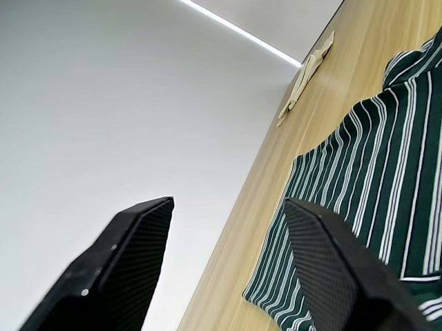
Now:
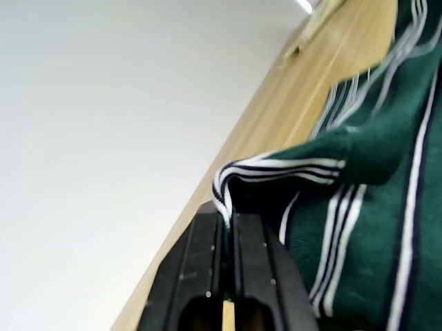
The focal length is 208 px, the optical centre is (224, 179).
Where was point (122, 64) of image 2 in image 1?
[151, 142]
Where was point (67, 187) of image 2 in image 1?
hidden
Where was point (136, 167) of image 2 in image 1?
hidden
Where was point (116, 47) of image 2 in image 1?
[146, 131]
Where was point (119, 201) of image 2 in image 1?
hidden
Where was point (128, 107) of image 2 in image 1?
[157, 172]
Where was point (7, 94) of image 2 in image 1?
[73, 175]
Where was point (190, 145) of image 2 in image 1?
[205, 194]
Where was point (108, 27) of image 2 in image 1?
[140, 118]
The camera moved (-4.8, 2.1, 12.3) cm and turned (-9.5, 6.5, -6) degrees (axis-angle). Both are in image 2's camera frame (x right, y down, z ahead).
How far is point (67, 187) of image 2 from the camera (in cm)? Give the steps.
Match in image 1: hidden, so can't triangulate
Estimated depth ≈ 46.8 cm
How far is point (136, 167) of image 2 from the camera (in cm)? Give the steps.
Match in image 1: hidden, so can't triangulate
Estimated depth ≈ 53.3 cm
